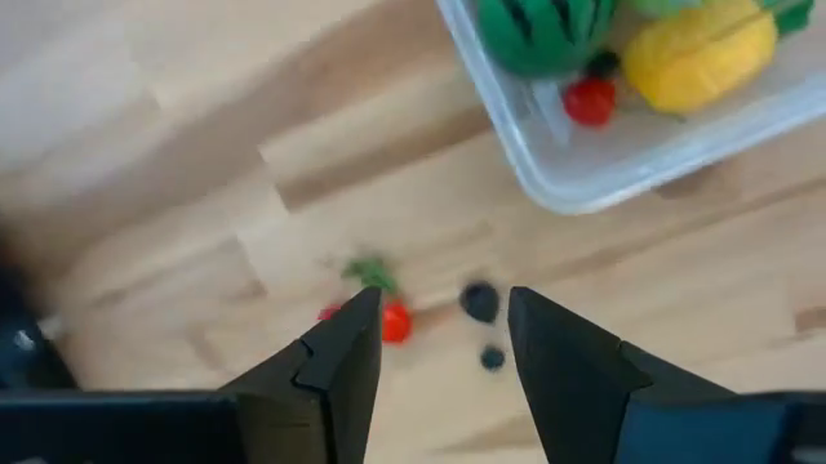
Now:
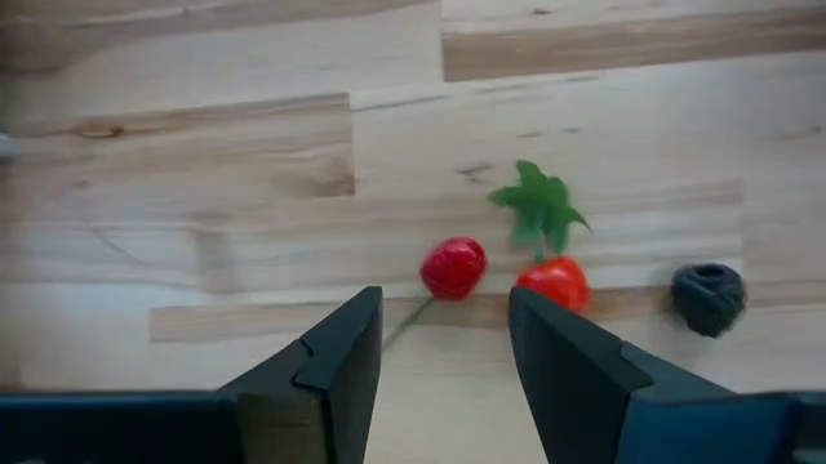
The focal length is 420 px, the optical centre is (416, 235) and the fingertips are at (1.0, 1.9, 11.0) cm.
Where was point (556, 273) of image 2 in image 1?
[387, 315]
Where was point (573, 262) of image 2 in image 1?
[399, 301]
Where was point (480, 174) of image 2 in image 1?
[331, 261]
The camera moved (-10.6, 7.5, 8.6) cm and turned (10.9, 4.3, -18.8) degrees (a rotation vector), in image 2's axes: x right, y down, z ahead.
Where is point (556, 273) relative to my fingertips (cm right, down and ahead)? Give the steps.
In image 1: (387, 315)
Lens distortion: small
With the camera's turn undone = (387, 315) rotated by (-10.9, -4.3, 18.8) degrees = (314, 382)
Disparity in x = 314 - 556 = -242 px
Pixels from centre = 314 - 416 = -102 px
Depth = (focal length × move right - pixels from centre × move ahead) / disparity = (420 × (-10.6) - (-102) × 8.6) / (-242) = (-4452 - (-877.2)) / (-242) = -3574.8 / (-242) = 14.8 cm
Right of the camera = (x - centre x) × depth / focal length = (556 - 416) × 14.8 / 420 = 4.9 cm
Down from the camera = (y - centre y) × depth / focal length = (273 - 235) × 14.8 / 420 = 1.3 cm
Offset = (right, down, depth) - fingertips = (4.9, 1.3, 14.8) - (1.0, 1.9, 11.0) = (3.9, -0.6, 3.8) cm
Is that point where the fingertips would close? no
